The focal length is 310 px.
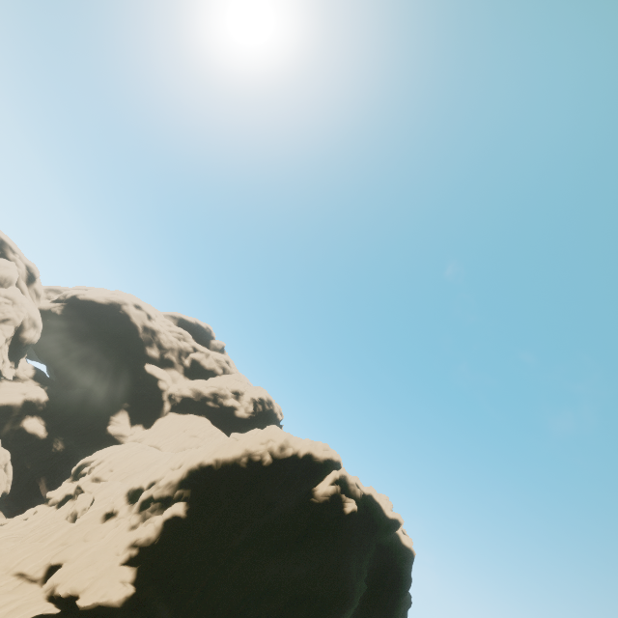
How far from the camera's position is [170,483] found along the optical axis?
28.8 m

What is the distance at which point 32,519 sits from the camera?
126ft

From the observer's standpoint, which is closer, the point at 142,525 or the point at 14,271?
the point at 142,525

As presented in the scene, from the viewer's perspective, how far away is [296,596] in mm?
27141

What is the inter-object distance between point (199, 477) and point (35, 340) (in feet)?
227

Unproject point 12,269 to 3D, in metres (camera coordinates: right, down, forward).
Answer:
(-71.95, -9.48, 74.88)

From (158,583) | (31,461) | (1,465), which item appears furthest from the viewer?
(31,461)

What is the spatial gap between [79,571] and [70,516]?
51.1 ft

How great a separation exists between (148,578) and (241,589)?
7.92 metres

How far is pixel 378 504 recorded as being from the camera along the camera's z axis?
34031 millimetres

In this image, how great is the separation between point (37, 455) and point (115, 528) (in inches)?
2753

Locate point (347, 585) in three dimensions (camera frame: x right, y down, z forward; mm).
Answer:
(3547, 25726, 28734)

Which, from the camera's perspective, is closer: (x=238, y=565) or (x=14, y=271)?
(x=238, y=565)

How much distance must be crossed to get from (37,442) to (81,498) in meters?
59.0

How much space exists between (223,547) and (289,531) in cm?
602

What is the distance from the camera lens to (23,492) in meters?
72.0

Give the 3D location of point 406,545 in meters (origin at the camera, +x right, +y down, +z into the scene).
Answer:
(11.84, 28.80, 37.69)

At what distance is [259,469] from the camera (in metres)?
29.7

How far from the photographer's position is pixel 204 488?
27.6 m

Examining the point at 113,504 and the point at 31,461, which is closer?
the point at 113,504

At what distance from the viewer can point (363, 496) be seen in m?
33.1

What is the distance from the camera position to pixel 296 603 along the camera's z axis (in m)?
26.8

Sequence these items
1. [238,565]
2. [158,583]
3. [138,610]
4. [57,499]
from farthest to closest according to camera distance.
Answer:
[57,499] > [238,565] > [158,583] > [138,610]
